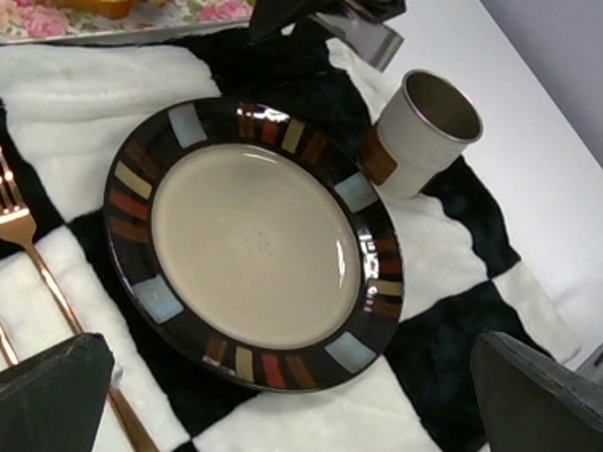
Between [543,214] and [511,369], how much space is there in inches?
22.75

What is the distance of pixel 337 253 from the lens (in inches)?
18.19

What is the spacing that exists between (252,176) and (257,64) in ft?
0.39

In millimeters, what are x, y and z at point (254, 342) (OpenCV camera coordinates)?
(-29, 73, 387)

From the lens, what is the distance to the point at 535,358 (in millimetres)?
117

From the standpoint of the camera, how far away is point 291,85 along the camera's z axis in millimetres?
528

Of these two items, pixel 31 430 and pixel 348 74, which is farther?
pixel 348 74

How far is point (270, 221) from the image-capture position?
0.45 meters

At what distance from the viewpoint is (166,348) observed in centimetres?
36.3

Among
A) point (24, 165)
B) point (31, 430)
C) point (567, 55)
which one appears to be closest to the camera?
point (31, 430)

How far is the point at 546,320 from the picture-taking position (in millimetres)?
544

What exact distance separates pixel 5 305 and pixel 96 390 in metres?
0.22

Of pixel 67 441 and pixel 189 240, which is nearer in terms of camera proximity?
pixel 67 441

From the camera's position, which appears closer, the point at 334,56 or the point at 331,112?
the point at 331,112

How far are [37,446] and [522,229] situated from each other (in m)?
0.58

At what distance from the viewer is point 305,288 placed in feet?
1.42

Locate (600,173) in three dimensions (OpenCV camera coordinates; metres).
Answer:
(0.372, -0.065, 0.773)

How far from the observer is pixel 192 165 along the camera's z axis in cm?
43.4

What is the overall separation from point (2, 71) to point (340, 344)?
0.897 ft

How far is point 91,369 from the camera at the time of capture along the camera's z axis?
0.437 feet

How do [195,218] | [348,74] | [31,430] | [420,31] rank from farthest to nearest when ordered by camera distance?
[420,31]
[348,74]
[195,218]
[31,430]

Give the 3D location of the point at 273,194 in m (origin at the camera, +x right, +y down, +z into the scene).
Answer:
(-0.020, -0.023, 0.461)
